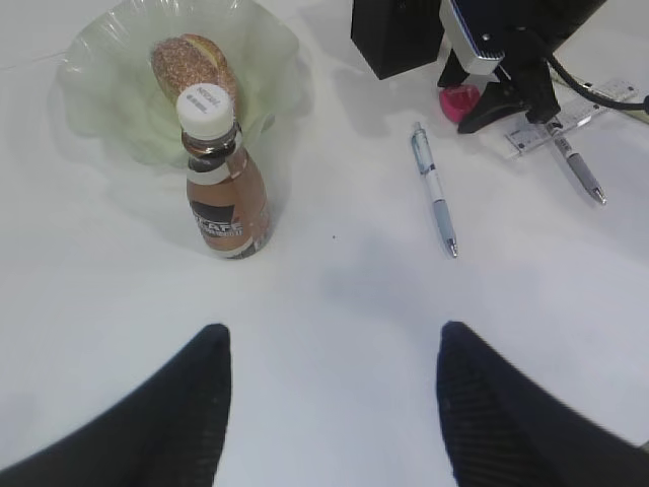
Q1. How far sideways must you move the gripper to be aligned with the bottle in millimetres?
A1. 71 millimeters to the left

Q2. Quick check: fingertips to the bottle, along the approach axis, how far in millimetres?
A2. 226 millimeters

